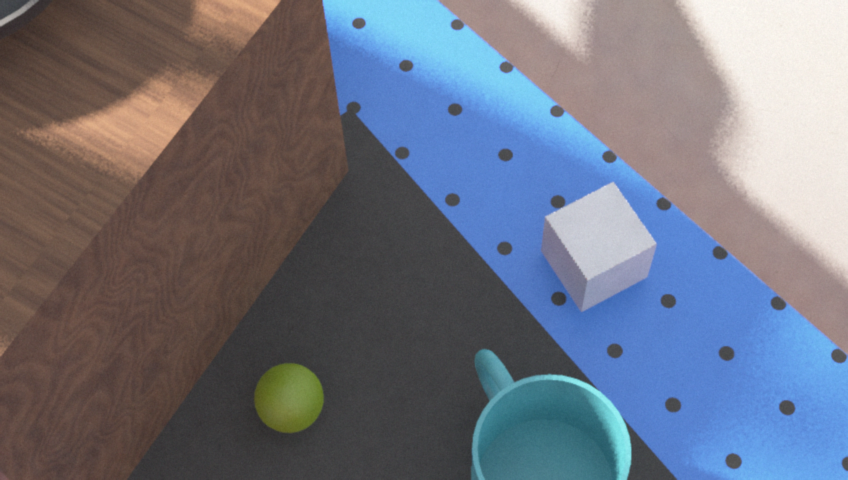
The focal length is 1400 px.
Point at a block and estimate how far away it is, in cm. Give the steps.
Position in the image: (597, 246)
Edges: (574, 202), (621, 290)
Size in pixels = √((621 - 574)² + (290 - 202)²) = 100 px
Real size ≈ 6.8 cm
Distance = focal length × real size / size in pixels = 1400 × 6.8 / 100 = 95.2 cm
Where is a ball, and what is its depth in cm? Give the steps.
Position in the image: (288, 398)
Edges: (264, 422), (313, 373)
Size in pixels = √((313 - 264)² + (422 - 373)²) = 69 px
Real size ≈ 4.2 cm
Distance = focal length × real size / size in pixels = 1400 × 4.2 / 69 = 85.2 cm
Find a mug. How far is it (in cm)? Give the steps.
Position in the image: (546, 429)
Edges: (481, 414), (621, 418)
Size in pixels = √((621 - 481)² + (418 - 414)²) = 140 px
Real size ≈ 8.0 cm
Distance = focal length × real size / size in pixels = 1400 × 8.0 / 140 = 80.0 cm
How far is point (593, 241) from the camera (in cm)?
88.0
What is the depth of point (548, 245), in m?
0.911
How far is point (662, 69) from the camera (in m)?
1.205
